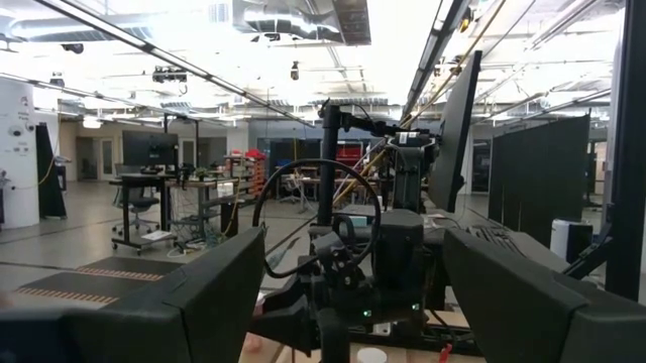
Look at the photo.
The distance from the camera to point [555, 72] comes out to 447cm.
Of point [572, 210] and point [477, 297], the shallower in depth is point [477, 297].
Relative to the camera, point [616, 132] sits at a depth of 54cm.
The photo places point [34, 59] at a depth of 462cm.
